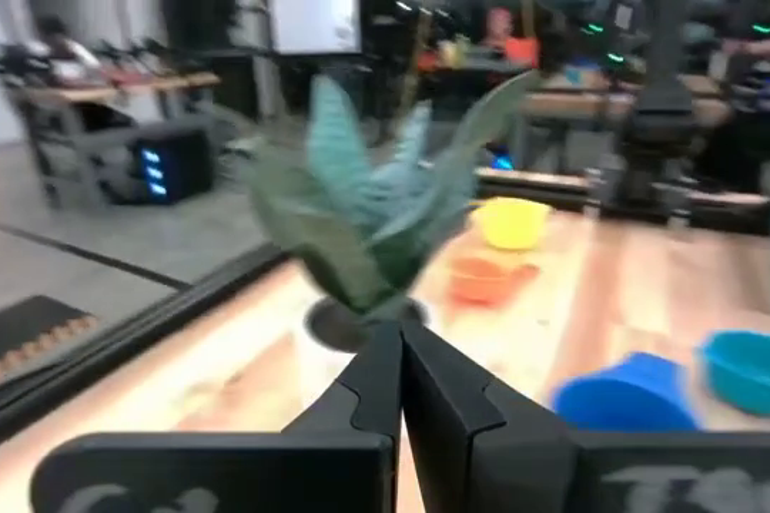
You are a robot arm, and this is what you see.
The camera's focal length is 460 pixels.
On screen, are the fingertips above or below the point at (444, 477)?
above
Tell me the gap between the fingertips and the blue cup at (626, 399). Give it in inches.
9.8 in
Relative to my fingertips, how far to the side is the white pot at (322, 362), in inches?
left by 1.2 in
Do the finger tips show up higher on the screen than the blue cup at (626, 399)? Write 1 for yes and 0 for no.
1
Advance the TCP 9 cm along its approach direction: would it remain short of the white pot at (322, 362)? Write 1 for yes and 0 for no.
1
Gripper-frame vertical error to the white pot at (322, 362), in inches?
down by 4.1 in
